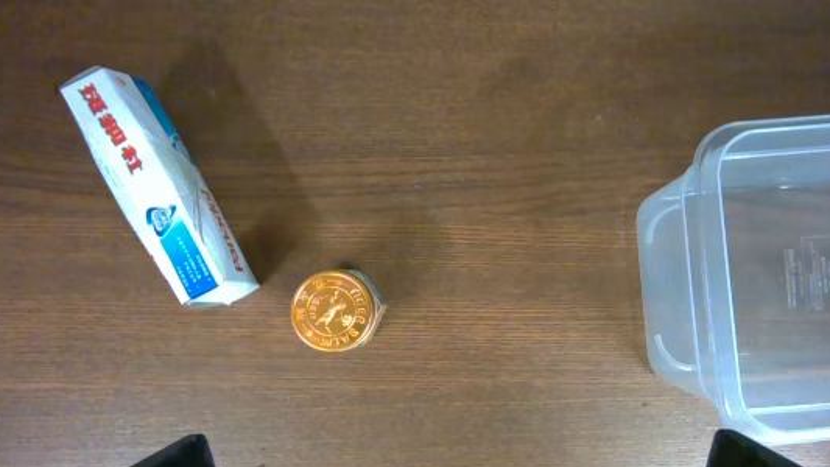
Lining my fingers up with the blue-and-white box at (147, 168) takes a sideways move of 15.3 cm to the left.
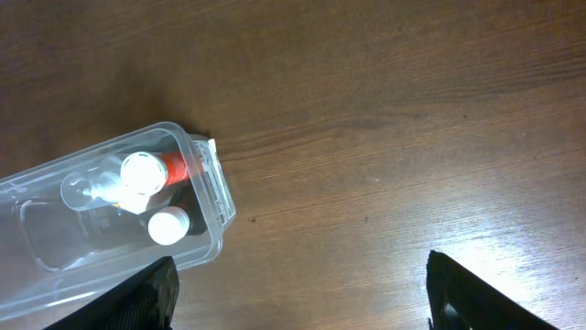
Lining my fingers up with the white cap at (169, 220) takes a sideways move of 10.3 cm to the left.
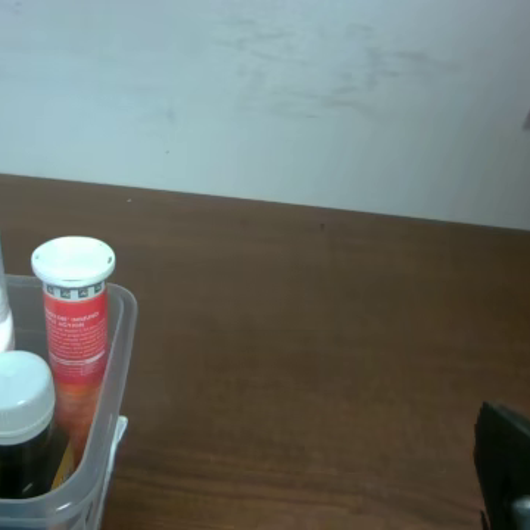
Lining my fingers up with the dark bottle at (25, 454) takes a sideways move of 6.7 cm to the left.
